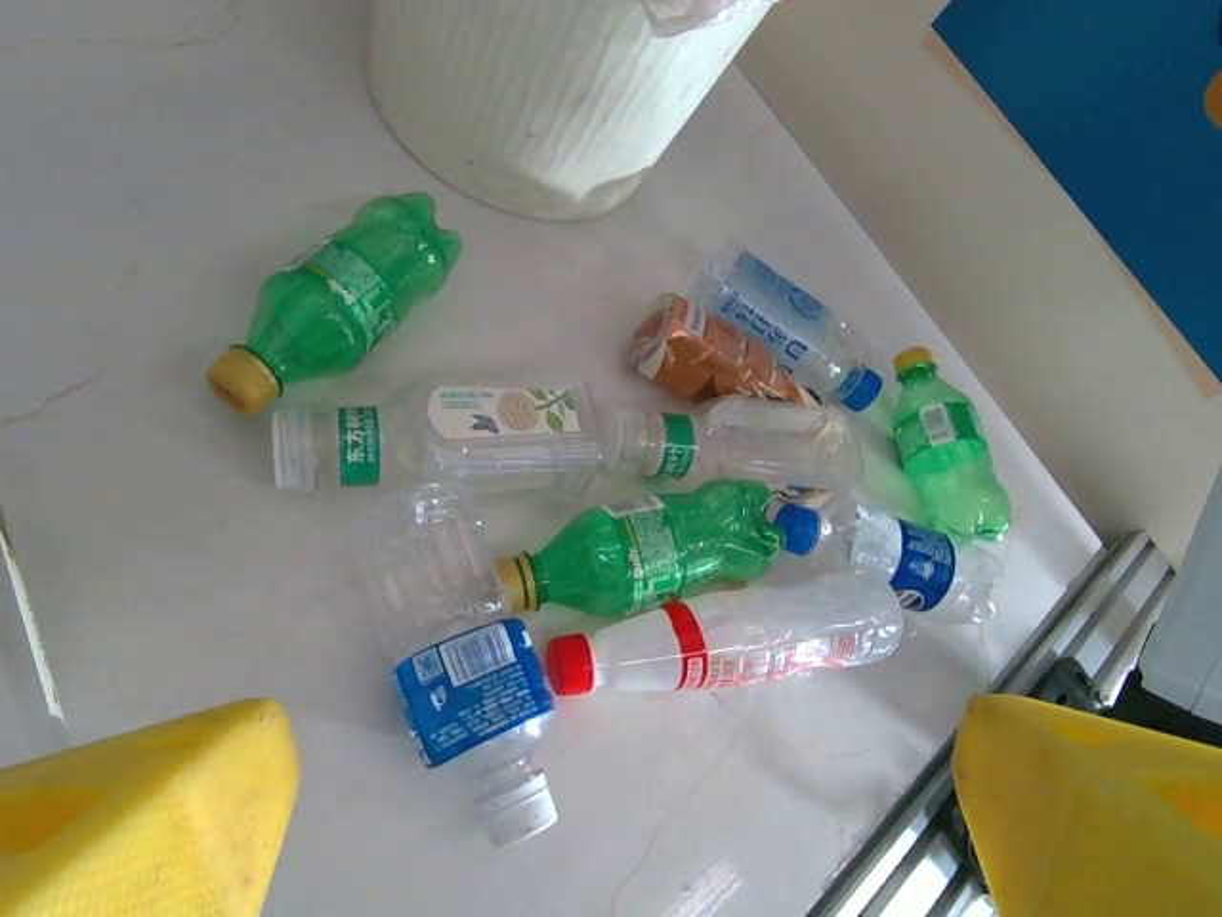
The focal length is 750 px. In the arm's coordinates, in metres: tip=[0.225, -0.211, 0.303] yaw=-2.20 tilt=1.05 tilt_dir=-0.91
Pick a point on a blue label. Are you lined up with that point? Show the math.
Blue label: pixel (472, 686)
Spot straight below the gripper: (336, 853)
Error right in the picture ≈ 0.037 m
Error up in the picture ≈ 0.061 m
Picture right, in the arm's axes = (cos(yaw), sin(yaw)) = (cos(-2.20), sin(-2.20)) = (-0.589, -0.808)
Picture up, in the arm's axes = (-sin(yaw), cos(yaw)) = (0.808, -0.589)
Move = error right × picture right + error up × picture up = 0.037 × (-0.589, -0.808) + 0.061 × (0.808, -0.589) = (0.027, -0.066) m
New position = tip + move = (0.225, -0.211) + (0.027, -0.066) = (0.252, -0.277) m
Length of the move = √(0.027² + (-0.066)²) = 0.071 m
Lined up (within 0.02 m)? 0.071 ≥ 0.02, so no
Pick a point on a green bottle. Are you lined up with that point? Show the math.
Green bottle: pixel (325, 310)
Spot straight below the gripper: (336, 853)
Error right in the picture ≈ -0.053 m
Error up in the picture ≈ 0.234 m
Picture right, in the arm's axes = (cos(yaw), sin(yaw)) = (cos(-2.20), sin(-2.20)) = (-0.589, -0.808)
Picture up, in the arm's axes = (-sin(yaw), cos(yaw)) = (0.808, -0.589)
Move = error right × picture right + error up × picture up = -0.053 × (-0.589, -0.808) + 0.234 × (0.808, -0.589) = (0.220, -0.095) m
New position = tip + move = (0.225, -0.211) + (0.220, -0.095) = (0.445, -0.306) m
Length of the move = √(0.220² + (-0.095)²) = 0.240 m
Lined up (within 0.02 m)? 0.240 ≥ 0.02, so no
